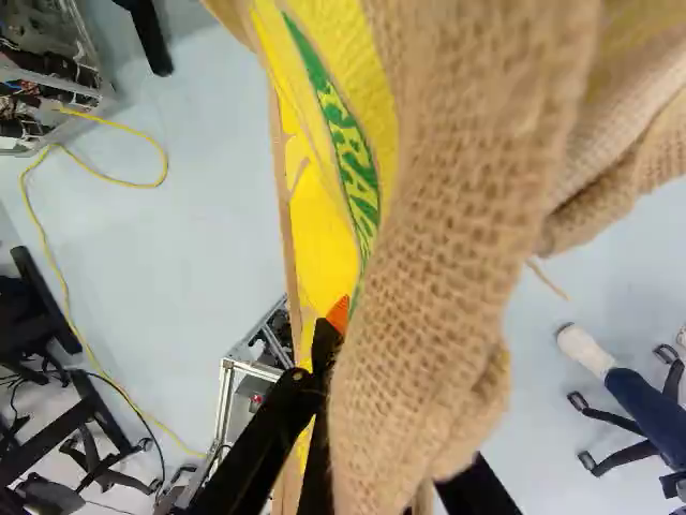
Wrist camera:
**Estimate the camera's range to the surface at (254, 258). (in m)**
Depth: 1.065 m.

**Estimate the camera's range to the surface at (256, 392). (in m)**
Depth: 0.648 m.

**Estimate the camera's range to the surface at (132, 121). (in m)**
Depth: 0.956 m.

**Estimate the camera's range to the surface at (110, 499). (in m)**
Depth: 1.718 m.

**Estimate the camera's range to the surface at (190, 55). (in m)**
Depth: 0.867 m.

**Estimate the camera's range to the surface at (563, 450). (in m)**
Depth: 1.199 m.

